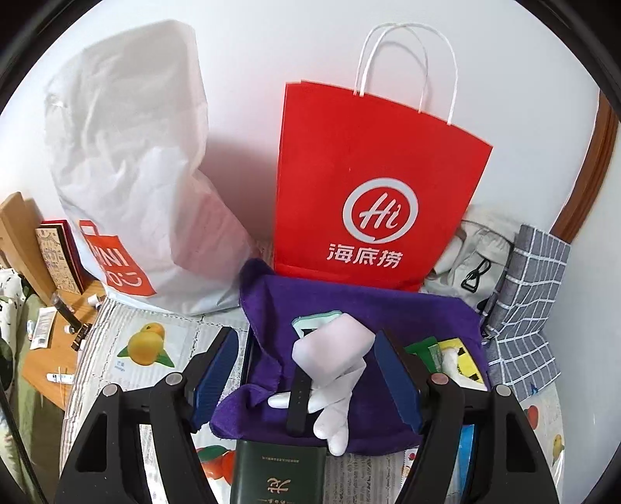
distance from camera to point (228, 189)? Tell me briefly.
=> Maybe 34.2cm.
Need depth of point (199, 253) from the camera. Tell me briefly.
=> Roughly 21.4cm from the viewpoint.
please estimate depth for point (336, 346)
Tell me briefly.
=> 23.4cm, roughly.
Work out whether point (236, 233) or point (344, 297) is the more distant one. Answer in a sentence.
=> Point (344, 297) sits farther back.
